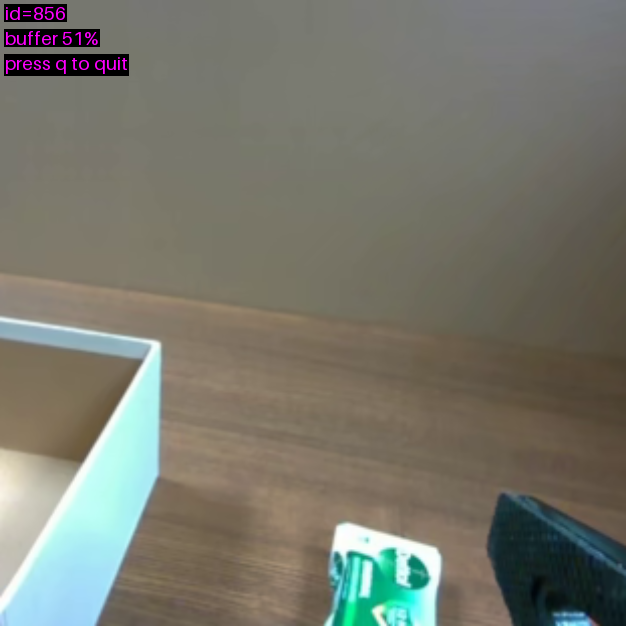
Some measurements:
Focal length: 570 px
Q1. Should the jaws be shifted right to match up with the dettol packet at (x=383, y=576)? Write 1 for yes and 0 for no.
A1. 1

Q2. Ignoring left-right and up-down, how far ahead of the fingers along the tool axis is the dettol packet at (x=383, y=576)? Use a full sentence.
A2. In the pointing direction, the distance still to close between the jaws and the dettol packet at (x=383, y=576) is 5.1 inches.

